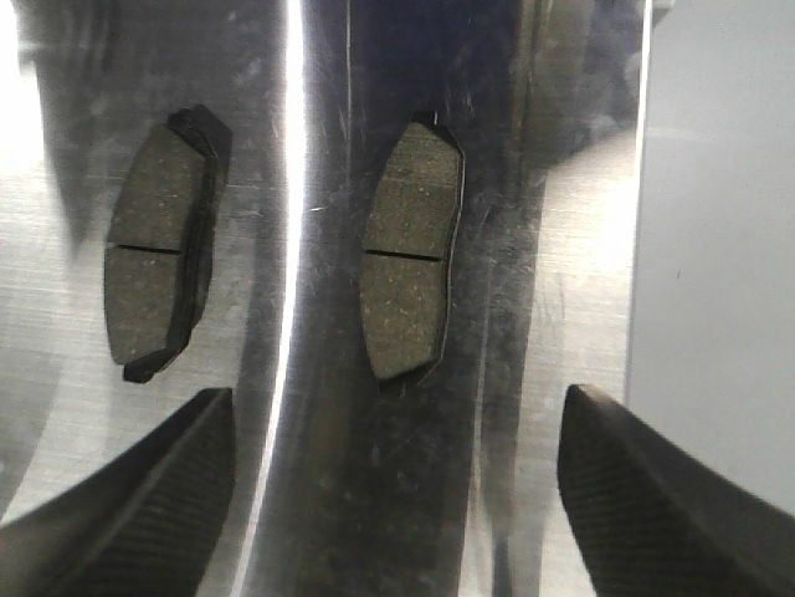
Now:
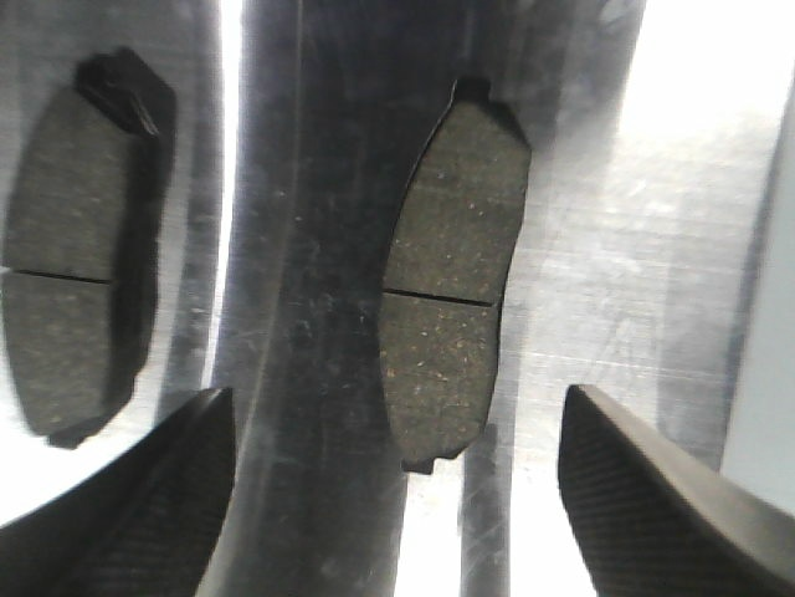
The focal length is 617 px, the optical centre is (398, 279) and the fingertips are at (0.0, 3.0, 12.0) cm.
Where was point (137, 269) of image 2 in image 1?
[198, 244]
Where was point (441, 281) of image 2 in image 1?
[402, 242]
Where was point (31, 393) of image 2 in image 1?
[118, 332]
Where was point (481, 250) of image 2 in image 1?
[428, 219]
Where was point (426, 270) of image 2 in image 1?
[391, 235]
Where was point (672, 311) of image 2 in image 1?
[573, 268]
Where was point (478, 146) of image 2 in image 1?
[424, 149]
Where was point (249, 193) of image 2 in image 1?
[276, 195]
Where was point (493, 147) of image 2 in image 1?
[434, 150]
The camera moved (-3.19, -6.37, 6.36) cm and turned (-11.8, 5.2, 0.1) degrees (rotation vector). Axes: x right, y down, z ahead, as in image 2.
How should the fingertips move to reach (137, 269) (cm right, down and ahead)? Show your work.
Same point in image 1: (198, 244)
Lens distortion: small
Corrected for the turn = (198, 244) rotated by (11.8, -5.2, -0.1) degrees = (125, 110)
Disparity in y = 110 − 269 = -159 px
Pixels from centre = 110 − 279 = -169 px
Depth = (focal length × move down − pixels from centre × move ahead) ÷ disparity = (617 × (-6.37) − (-169) × 6.36) ÷ (-159) = (-3930.29 − (-1074.84)) ÷ (-159) = -2855.45 ÷ (-159) = 18.0 cm
Right of the camera = (x − centre x) × depth ÷ focal length = (137 − 398) × 18.0 ÷ 617 = -7.6 cm
Down from the camera = (y − centre y) × depth ÷ focal length = (269 − 279) × 18.0 ÷ 617 = -0.3 cm
From the fingertips = (right, down, depth) − fingertips = (-7.6, -0.3, 18.0) − (0.0, 3.0, 12.0) = (-7.6, -3.3, 6.0) cm
Is that point where the fingertips would close? no
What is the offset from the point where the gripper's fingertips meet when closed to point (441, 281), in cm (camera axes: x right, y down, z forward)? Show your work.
Same point in image 1: (402, 242)
Lens distortion: small
Corrected for the turn = (402, 242) rotated by (11.8, -5.2, -0.1) degrees = (345, 111)
Disparity in y = 111 − 281 = -170 px
Pixels from centre = 111 − 279 = -168 px
Depth = (focal length × move down − pixels from centre × move ahead) ÷ disparity = (617 × (-6.37) − (-168) × 6.36) ÷ (-170) = (-3930.29 − (-1068.48)) ÷ (-170) = -2861.81 ÷ (-170) = 16.8 cm
Right of the camera = (x − centre x) × depth ÷ focal length = (441 − 398) × 16.8 ÷ 617 = 1.2 cm
Down from the camera = (y − centre y) × depth ÷ focal length = (281 − 279) × 16.8 ÷ 617 = 0.1 cm
From the fingertips = (right, down, depth) − fingertips = (1.2, 0.1, 16.8) − (0.0, 3.0, 12.0) = (1.2, -2.9, 4.8) cm
Is that point where the fingertips would close? no
